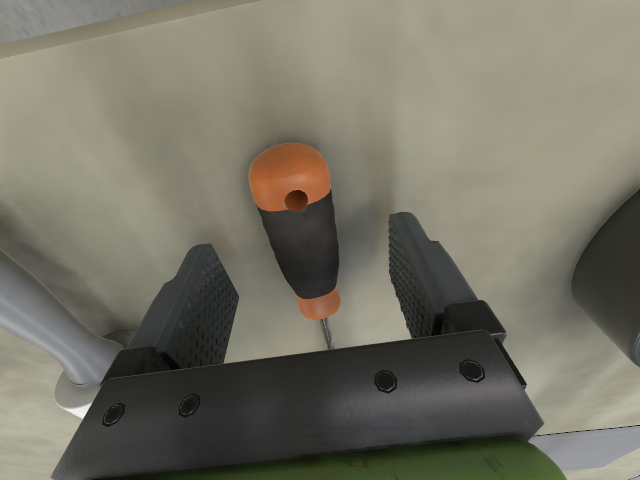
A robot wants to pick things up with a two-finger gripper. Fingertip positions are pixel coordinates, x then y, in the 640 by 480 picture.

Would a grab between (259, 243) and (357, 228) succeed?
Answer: Yes

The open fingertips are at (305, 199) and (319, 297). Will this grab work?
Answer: No

